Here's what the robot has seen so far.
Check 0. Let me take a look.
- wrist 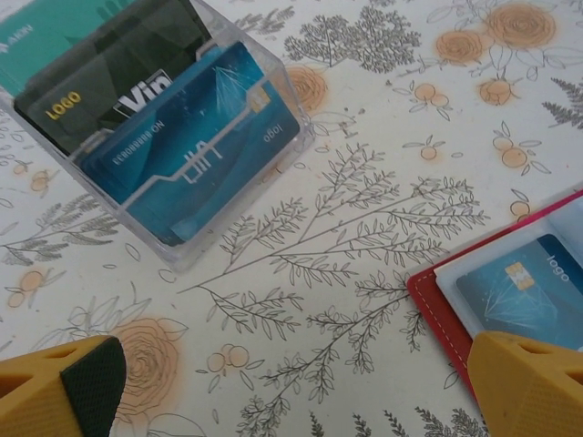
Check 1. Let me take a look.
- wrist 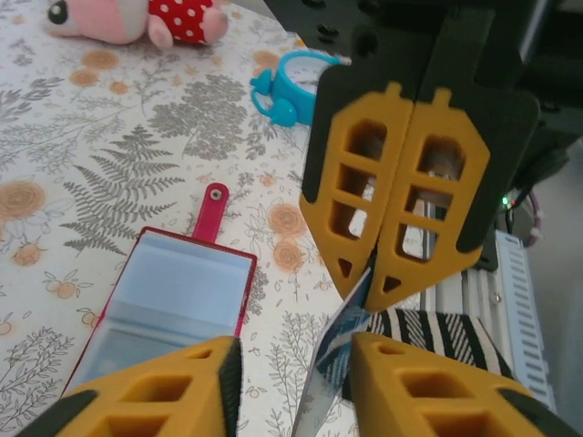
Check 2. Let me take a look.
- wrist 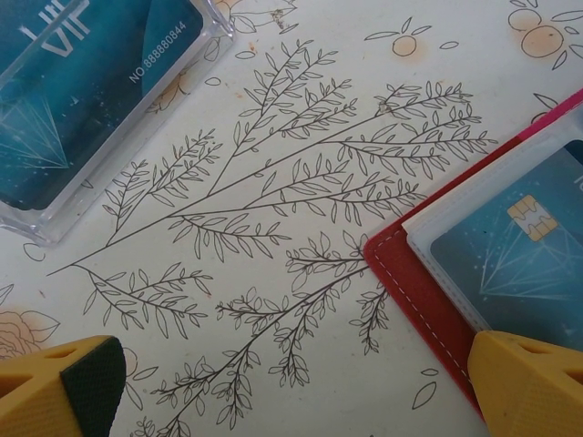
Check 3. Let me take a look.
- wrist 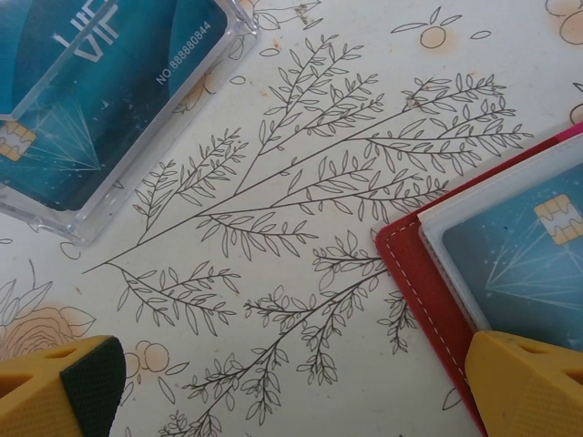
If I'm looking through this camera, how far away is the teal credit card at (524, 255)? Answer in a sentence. It's about 9.1 centimetres away.
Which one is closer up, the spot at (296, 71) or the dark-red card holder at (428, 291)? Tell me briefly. Should be the dark-red card holder at (428, 291).
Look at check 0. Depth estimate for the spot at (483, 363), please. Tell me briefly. 8.7 centimetres.
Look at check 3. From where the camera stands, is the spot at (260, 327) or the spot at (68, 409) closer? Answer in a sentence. The spot at (68, 409) sits closer.
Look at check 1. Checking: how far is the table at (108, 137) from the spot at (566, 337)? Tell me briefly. Straight line: 51.6 centimetres.
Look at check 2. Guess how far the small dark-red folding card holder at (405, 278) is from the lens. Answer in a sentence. I'd estimate 10.4 centimetres.
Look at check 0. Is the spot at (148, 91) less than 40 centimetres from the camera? Yes
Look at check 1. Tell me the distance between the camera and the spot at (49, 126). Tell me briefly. 35.4 centimetres or so.
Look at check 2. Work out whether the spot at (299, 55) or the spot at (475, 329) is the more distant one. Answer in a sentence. My answer is the spot at (299, 55).
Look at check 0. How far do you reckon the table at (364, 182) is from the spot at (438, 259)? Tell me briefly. About 5.3 centimetres, straight-line.
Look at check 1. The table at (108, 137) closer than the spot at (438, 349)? No
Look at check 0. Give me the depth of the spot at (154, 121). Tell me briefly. 15.9 centimetres from the camera.
